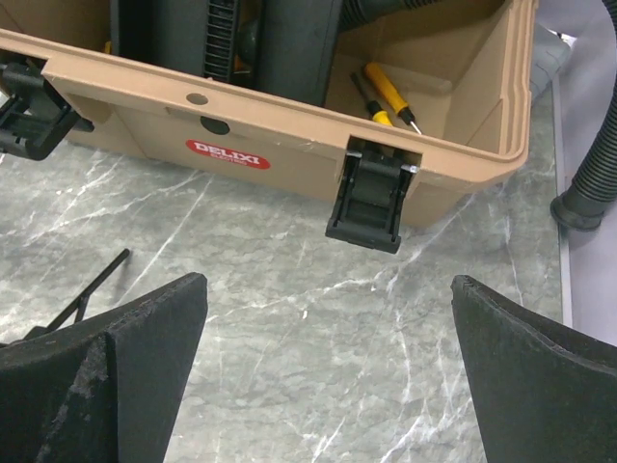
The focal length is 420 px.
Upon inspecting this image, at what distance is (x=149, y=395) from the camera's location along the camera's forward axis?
110mm

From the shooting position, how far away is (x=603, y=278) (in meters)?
0.408

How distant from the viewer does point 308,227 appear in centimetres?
43.7

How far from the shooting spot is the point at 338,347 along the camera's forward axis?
396mm

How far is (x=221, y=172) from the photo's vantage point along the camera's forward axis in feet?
1.425

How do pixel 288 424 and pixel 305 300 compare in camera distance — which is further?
pixel 305 300

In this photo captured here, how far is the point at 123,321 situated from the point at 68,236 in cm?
38.3

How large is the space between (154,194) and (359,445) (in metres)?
0.316

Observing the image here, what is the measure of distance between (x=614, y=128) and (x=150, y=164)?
45.9 cm

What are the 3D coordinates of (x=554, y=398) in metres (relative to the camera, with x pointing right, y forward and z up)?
(0.045, 0.072, -0.030)

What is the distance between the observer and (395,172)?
288 millimetres

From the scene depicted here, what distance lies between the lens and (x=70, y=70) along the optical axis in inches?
11.32

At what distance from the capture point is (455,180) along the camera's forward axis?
271 millimetres

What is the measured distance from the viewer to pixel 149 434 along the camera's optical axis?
0.111 m

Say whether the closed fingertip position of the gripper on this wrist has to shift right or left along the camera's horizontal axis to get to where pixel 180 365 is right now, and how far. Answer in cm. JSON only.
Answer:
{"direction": "left", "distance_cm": 4.5}

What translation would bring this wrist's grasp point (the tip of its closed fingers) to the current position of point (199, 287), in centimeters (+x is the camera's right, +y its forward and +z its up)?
(-4.3, -0.4, -0.1)

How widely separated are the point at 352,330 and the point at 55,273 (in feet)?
0.948

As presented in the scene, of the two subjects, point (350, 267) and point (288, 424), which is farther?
point (350, 267)

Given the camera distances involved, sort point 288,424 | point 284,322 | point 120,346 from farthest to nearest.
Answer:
point 284,322, point 288,424, point 120,346

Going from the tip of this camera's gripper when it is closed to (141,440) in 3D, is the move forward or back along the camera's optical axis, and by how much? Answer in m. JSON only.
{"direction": "back", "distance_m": 0.043}

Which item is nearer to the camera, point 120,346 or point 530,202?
point 120,346

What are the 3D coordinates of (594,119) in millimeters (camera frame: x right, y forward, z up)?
(317, 435, 125)

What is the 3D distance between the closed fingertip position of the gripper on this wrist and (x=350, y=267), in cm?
27.7

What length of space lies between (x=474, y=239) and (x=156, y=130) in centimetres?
33.1

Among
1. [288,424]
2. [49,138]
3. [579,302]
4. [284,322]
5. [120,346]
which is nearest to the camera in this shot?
[120,346]

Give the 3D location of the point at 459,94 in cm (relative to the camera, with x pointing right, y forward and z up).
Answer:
(16.7, 45.0, 15.2)

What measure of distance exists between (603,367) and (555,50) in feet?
1.802
